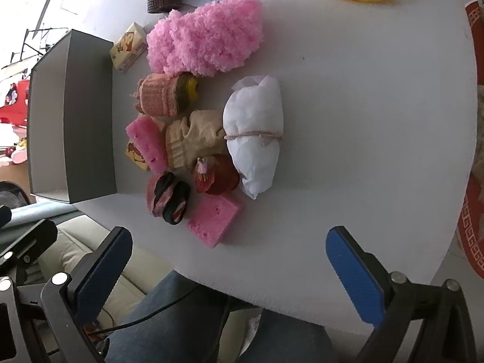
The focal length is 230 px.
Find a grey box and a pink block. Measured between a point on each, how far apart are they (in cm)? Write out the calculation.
Grey box: pixel (70, 105), depth: about 28.0 cm
Pink block: pixel (211, 217), depth: about 27.3 cm
Gap in the image plane: about 26.4 cm
Depth gap = 28.0 - 27.3 = 0.7 cm
Straight-line distance = sqrt(gap in the image plane^2 + depth gap^2) = sqrt(26.4^2 + 0.7^2) = 26.4 cm
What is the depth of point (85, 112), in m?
0.307
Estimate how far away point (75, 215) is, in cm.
93.7
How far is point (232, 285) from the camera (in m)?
0.283
